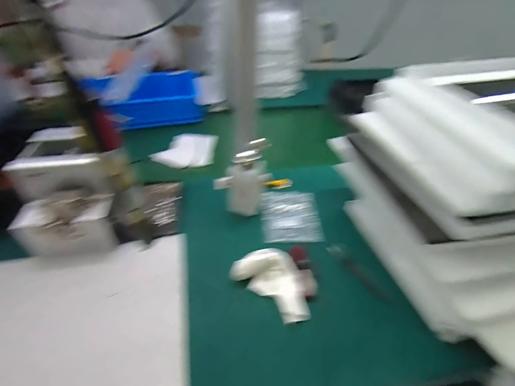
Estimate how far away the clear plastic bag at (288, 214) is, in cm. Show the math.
Endpoints: (260, 219), (320, 219)
Physical size ≈ 11.8 cm
Size in the image = 320 − 260 = 60 px
Focal length ≈ 280 px
Distance from the camera = focal length × physical size ÷ size in the image = 280 × 11.8 ÷ 60 = 55.1 cm
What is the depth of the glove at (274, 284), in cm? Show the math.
Endpoints: (238, 259), (309, 319)
Physical size ≈ 14.1 cm
Size in the image = √((309 − 238)² + (319 − 259)²) = 93 px
Distance from the camera = focal length × physical size ÷ size in the image = 280 × 14.1 ÷ 93 = 42.5 cm
